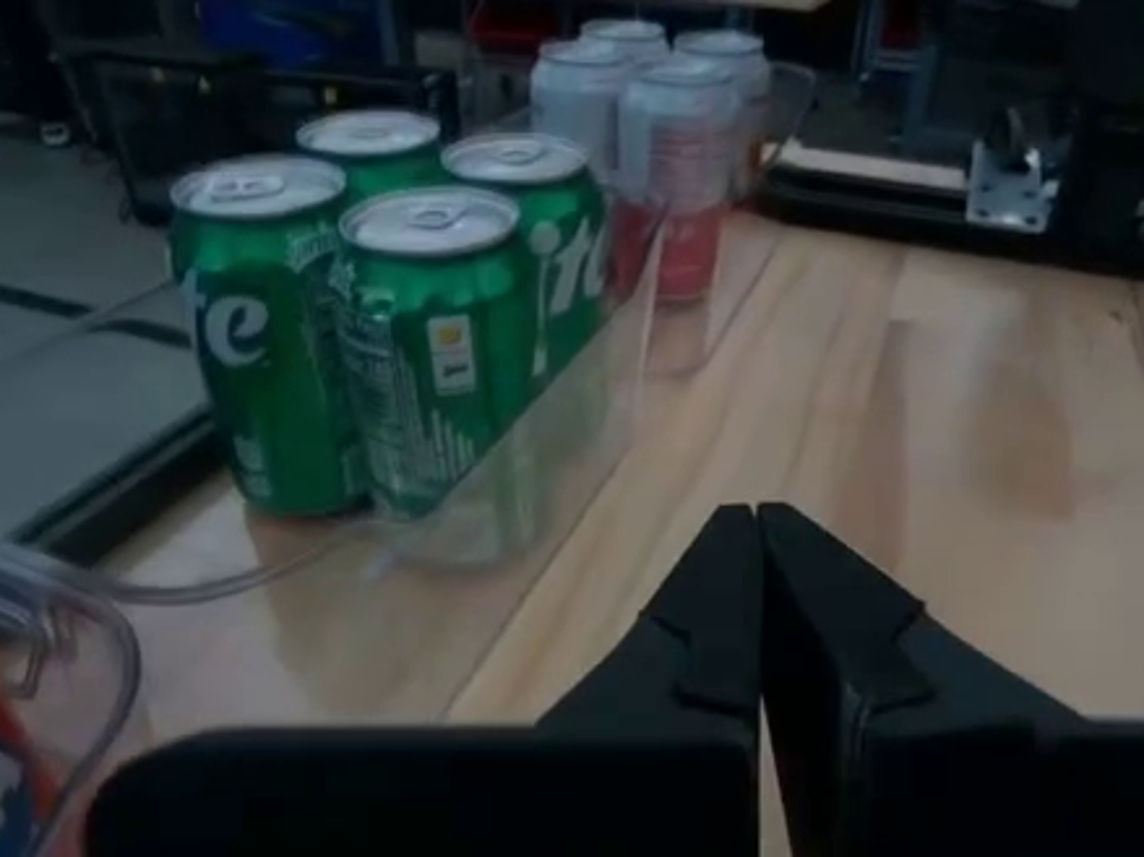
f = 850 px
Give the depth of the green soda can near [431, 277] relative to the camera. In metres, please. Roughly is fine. Close to 0.24 m.
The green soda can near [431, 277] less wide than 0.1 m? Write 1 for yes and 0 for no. 1
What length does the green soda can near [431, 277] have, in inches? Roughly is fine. Around 5 in long.
